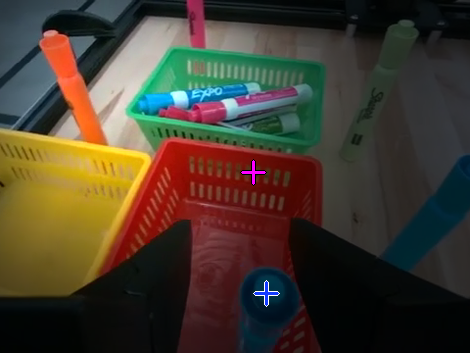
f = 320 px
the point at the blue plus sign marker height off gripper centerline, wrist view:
Down 0.8 centimeters.
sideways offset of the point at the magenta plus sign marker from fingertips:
Right 1.8 centimeters.
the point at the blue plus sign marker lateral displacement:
Right 0.5 centimeters.
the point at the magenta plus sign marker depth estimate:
23.2 centimeters.
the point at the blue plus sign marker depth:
9.4 centimeters.
